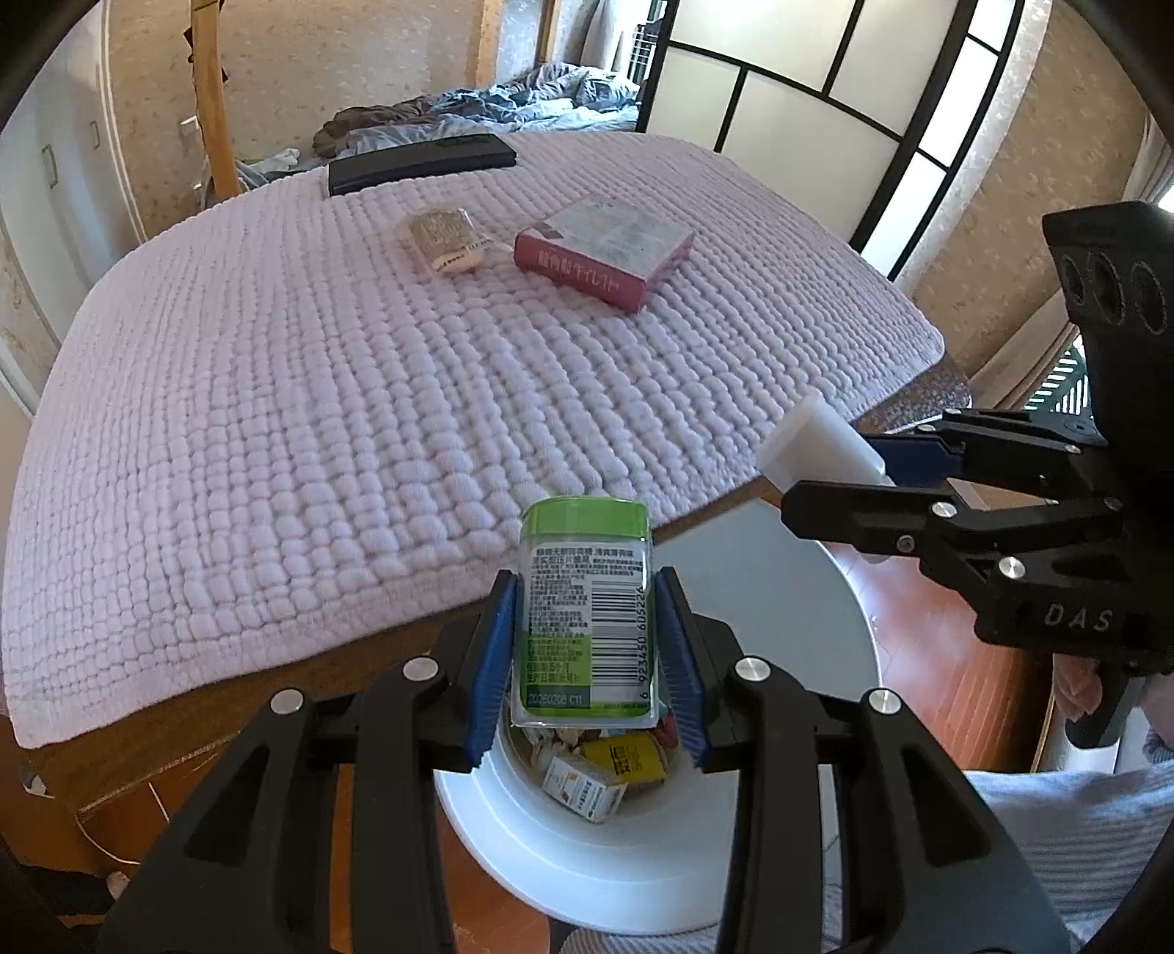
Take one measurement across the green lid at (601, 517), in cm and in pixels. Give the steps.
Actual size ~ 3.2 cm
Opposite edges: (524, 517), (647, 518)
Size in the image = sqrt((647 - 524)**2 + (518 - 517)**2) = 123 px
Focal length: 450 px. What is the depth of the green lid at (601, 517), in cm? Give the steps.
Depth = focal length * actual size / size in the image = 450 * 3.2 / 123 = 11.7 cm
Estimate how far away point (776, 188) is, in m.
1.001
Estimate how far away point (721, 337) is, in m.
0.233
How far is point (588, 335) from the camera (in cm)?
21.7
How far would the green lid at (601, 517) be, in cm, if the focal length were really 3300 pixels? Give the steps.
Depth = focal length * actual size / size in the image = 3300 * 3.2 / 123 = 85.9 cm
